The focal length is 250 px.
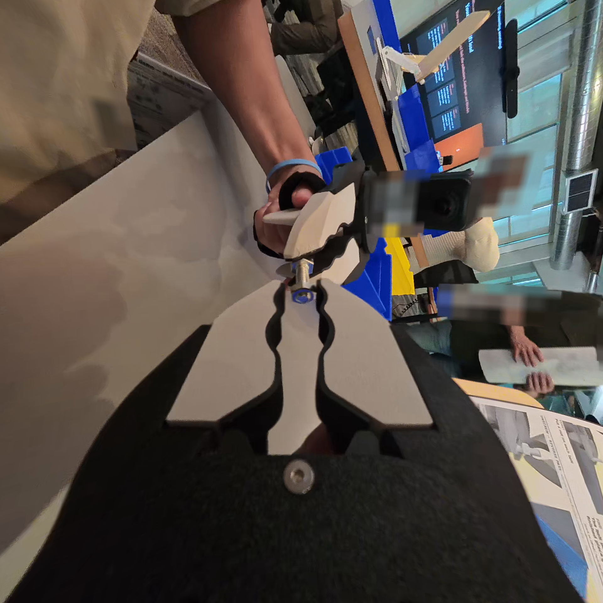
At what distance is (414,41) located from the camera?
2.735 m

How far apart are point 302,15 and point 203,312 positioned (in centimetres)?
218.2

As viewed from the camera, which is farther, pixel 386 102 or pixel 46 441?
pixel 386 102

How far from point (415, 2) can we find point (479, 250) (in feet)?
13.776

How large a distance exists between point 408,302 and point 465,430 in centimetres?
498.5

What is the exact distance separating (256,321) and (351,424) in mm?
49

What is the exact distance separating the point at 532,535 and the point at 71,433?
0.756 ft

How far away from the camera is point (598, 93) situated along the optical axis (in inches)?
123.25

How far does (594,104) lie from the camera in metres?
3.206

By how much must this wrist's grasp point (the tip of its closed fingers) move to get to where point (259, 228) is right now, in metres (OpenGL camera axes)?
(-0.041, 0.064, -0.111)

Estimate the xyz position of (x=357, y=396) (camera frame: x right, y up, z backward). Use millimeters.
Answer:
(15, -26, -69)

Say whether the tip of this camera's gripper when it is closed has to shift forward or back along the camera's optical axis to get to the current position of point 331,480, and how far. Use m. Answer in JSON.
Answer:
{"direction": "back", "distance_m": 0.095}

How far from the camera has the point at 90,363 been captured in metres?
0.180

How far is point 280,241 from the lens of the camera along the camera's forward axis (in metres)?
0.245

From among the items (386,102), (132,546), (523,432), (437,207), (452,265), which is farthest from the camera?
(452,265)

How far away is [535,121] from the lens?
13.316 ft

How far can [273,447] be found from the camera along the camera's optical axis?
312mm

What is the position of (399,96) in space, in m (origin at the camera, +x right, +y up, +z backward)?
(0.547, 1.140, -1.410)

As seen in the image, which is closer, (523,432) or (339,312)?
(339,312)

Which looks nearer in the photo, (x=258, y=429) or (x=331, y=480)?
(x=331, y=480)

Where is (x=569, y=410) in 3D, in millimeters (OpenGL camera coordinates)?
(4893, -1995, -4624)

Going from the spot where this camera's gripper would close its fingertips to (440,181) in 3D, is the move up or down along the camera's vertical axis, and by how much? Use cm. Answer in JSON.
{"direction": "up", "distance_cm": 8.7}

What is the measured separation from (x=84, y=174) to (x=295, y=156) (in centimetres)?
21.2

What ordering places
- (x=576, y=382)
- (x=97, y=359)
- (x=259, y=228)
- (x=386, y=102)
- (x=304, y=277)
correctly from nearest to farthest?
(x=304, y=277) < (x=97, y=359) < (x=259, y=228) < (x=386, y=102) < (x=576, y=382)

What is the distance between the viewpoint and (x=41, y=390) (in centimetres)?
15.8

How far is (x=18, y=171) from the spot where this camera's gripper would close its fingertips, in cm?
23.9

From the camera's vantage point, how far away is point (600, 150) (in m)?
3.766
